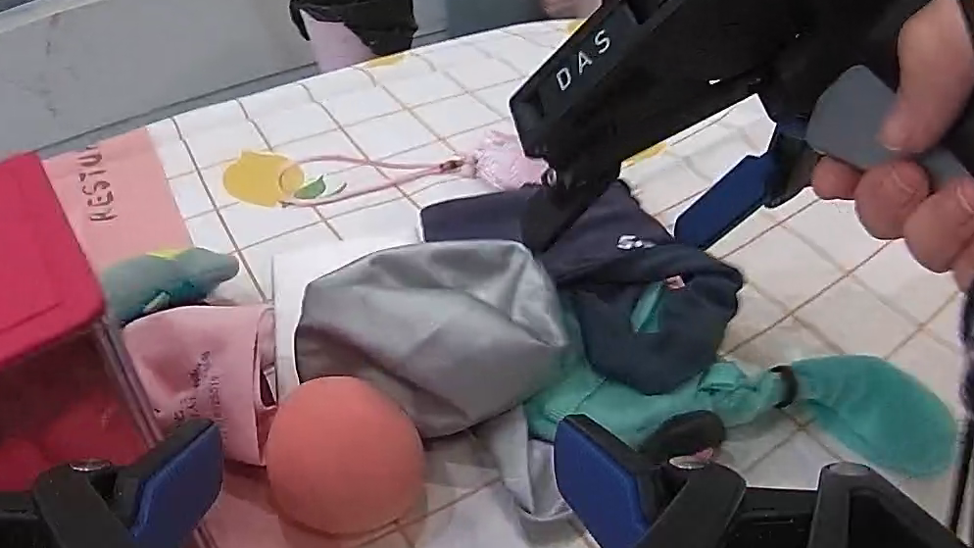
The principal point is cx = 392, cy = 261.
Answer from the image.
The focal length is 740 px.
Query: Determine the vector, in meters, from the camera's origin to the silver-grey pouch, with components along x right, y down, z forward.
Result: (0.014, 0.020, 0.219)
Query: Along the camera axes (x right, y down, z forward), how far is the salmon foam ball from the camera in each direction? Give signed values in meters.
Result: (-0.012, 0.057, 0.208)
